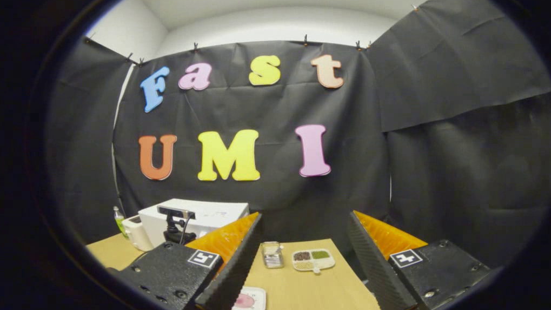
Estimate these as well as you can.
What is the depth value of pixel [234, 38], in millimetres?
1071 millimetres

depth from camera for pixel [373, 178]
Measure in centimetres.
85.9 centimetres

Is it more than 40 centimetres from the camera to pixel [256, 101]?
yes

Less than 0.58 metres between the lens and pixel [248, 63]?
no

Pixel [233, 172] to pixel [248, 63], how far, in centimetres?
78.9 centimetres

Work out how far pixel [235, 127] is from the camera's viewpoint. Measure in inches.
37.3 inches

